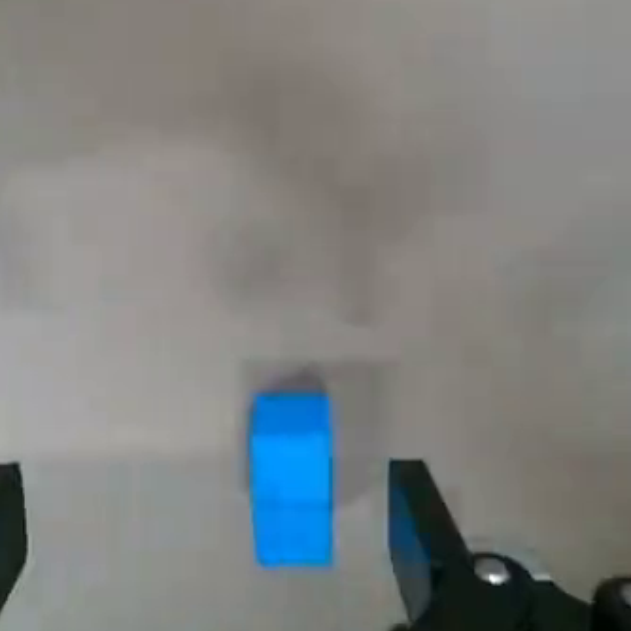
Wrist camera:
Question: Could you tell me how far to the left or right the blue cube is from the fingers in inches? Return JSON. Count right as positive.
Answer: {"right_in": 0.7}

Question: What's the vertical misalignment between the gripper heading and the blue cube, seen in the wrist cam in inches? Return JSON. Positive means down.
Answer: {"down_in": 0.3}

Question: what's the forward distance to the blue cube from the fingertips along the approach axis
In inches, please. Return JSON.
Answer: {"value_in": 0.5}

